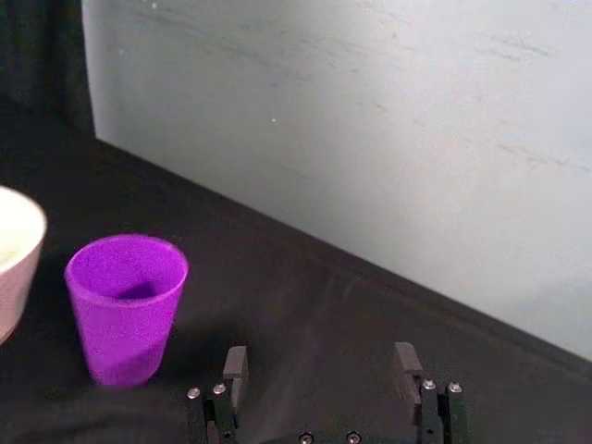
Measured from the camera, is the surface at x=579, y=372 farther than the cup at x=125, y=306?
A. No
B. Yes
B

Measured from the camera, is the surface at x=176, y=248 farther than the surface at x=484, y=290?
A. No
B. Yes
A

Measured from the camera, is the surface at x=537, y=104 farther than the surface at x=204, y=268?
A. Yes
B. No
A

Measured from the camera, is the surface at x=559, y=419 farther than the surface at x=201, y=39?
A. No
B. Yes
A

Based on this photo, what's the distance between the surface at x=484, y=290 and the cup at x=125, y=306?
A. 0.32 m
B. 0.15 m
C. 0.69 m
D. 1.48 m
C

